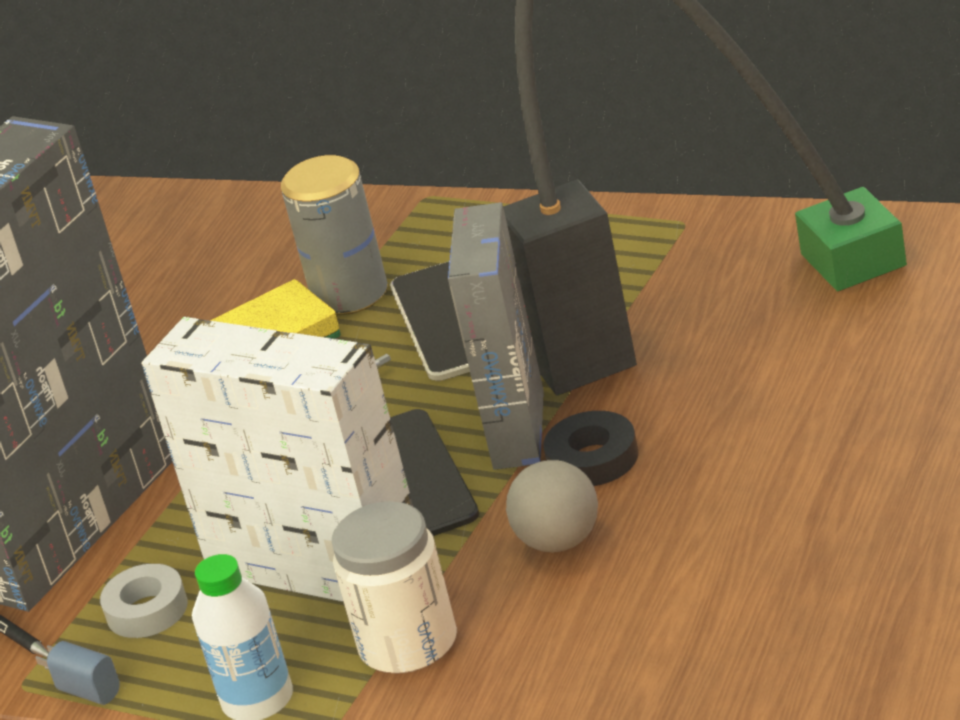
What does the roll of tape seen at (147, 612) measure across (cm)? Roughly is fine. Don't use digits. Six centimetres
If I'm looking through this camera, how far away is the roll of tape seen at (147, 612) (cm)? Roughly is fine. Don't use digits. Two hundred four centimetres
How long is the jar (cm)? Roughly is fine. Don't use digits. Twelve centimetres
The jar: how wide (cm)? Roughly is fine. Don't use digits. Seven centimetres
